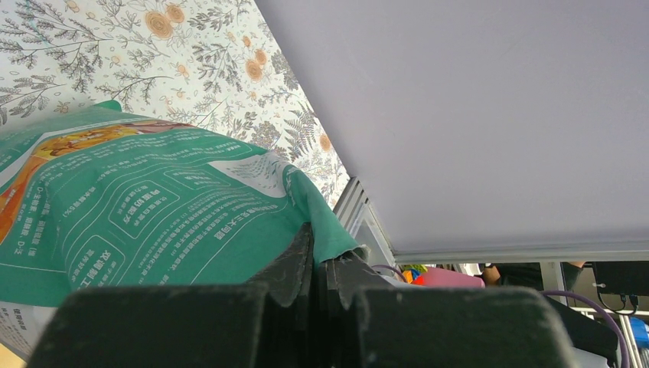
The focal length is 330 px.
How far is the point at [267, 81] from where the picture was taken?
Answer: 64.9 cm
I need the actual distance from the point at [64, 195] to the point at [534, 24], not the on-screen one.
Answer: 66.3 cm
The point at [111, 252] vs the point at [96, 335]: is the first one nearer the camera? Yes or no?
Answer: no
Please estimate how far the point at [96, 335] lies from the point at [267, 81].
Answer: 66.4 cm
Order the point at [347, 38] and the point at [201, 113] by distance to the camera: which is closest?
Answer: the point at [201, 113]
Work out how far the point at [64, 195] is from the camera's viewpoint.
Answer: 20.7 cm
